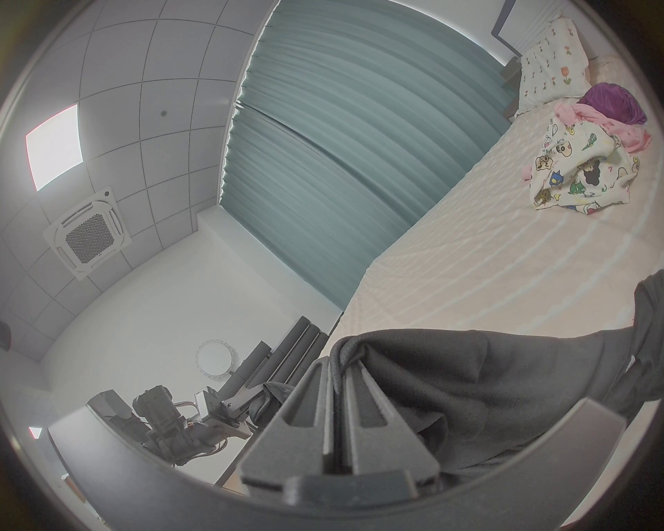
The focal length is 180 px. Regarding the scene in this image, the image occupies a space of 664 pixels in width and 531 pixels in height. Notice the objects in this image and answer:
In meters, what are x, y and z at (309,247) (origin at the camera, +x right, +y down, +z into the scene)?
(-0.301, -0.254, 2.385)

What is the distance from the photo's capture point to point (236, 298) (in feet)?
7.994

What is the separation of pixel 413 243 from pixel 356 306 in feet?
1.636

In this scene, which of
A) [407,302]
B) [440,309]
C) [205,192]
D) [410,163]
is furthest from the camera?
[205,192]

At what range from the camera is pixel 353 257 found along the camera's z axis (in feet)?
7.068

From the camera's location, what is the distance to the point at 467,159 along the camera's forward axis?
1087 millimetres

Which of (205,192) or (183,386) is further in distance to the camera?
(205,192)

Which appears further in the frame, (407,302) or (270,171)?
(270,171)

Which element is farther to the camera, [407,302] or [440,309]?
[407,302]

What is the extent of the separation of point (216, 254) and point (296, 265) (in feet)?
4.505

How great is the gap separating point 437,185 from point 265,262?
239.9 cm

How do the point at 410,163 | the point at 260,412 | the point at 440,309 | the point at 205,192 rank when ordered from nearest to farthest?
the point at 260,412
the point at 440,309
the point at 410,163
the point at 205,192

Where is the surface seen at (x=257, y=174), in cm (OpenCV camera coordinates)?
(-96.3, -119.5, 209.0)

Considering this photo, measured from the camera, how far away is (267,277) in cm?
251.7

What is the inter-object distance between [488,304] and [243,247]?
9.411ft

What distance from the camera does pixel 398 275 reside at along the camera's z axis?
84.4cm

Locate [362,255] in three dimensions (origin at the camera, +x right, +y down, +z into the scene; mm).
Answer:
(368, -125, 2077)

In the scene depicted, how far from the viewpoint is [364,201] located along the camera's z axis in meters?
1.706

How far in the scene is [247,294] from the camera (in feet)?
8.339

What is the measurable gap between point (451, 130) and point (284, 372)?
9.704 feet

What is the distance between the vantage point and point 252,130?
5.726 feet

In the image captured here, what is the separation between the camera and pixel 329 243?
7.249 ft

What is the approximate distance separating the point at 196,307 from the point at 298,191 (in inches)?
82.20
